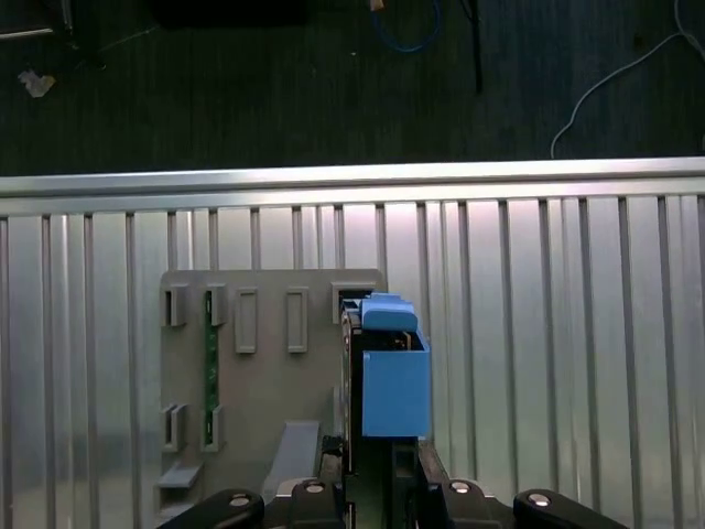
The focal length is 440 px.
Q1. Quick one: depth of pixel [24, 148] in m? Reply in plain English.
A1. The estimated depth of pixel [24, 148] from the camera is 1.22m.

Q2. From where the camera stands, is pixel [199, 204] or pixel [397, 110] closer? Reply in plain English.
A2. In the depth comparison of pixel [199, 204] and pixel [397, 110], the closer one is pixel [199, 204].

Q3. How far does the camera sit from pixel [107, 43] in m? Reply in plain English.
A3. From the viewpoint of this photo, pixel [107, 43] is 1.23m away.

